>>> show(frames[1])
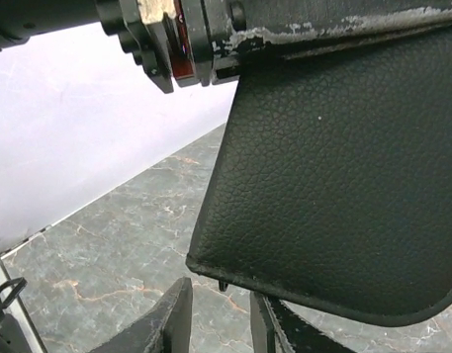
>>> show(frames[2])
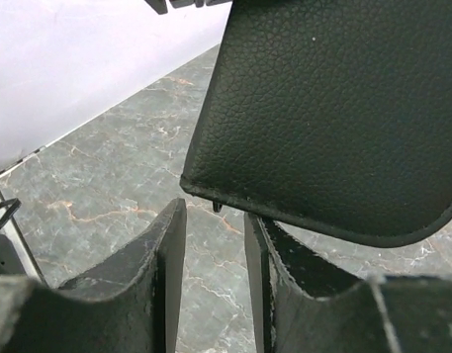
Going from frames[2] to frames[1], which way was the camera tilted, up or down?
up
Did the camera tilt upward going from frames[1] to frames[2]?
no
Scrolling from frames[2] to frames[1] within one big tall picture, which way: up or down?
up
